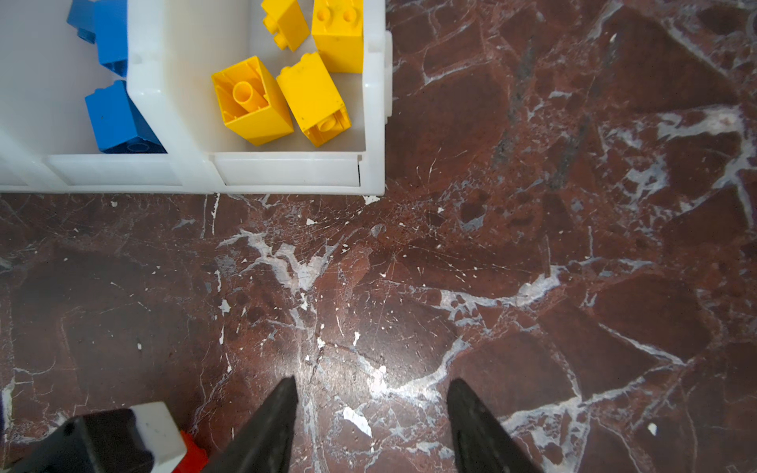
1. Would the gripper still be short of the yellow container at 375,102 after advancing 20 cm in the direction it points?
Nope
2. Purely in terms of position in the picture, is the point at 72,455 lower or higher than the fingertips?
Lower
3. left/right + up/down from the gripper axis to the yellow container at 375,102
Right by 0.1 cm, up by 8.5 cm
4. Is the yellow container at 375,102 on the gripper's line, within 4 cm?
Nope
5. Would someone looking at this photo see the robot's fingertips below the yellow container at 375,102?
Yep
